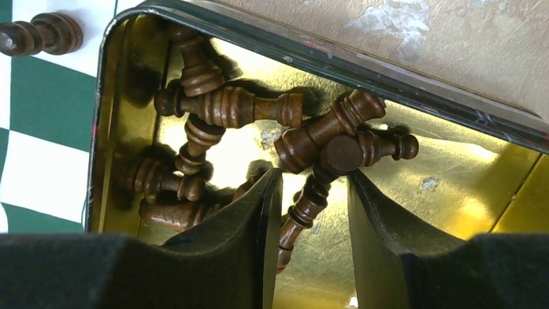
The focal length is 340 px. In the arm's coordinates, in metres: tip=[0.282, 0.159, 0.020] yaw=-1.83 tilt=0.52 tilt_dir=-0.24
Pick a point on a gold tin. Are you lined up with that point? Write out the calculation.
Gold tin: pixel (500, 176)
Where the gripper would land: (314, 175)
Error right in the picture ≈ 0.089 m
Error up in the picture ≈ -0.007 m
Picture right, in the arm's axes = (cos(yaw), sin(yaw)) = (cos(-1.83), sin(-1.83)) = (-0.256, -0.967)
Picture up, in the arm's axes = (-sin(yaw), cos(yaw)) = (0.967, -0.256)
Move = error right × picture right + error up × picture up = 0.089 × (-0.256, -0.967) + (-0.007) × (0.967, -0.256) = (-0.030, -0.084) m
Target = tip + move = (0.282, 0.159) + (-0.030, -0.084) = (0.252, 0.075) m
Length of the move = √((-0.030)² + (-0.084)²) = 0.089 m
Lined up (within 0.02 m)? 0.089 ≥ 0.02, so no
